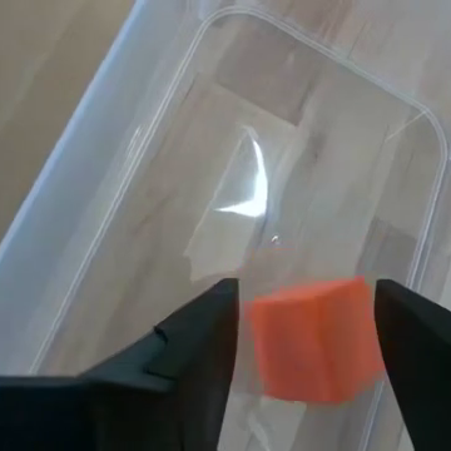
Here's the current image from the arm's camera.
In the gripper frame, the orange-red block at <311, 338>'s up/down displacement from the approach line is 16 millimeters down.
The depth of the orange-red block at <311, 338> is 120 millimeters.
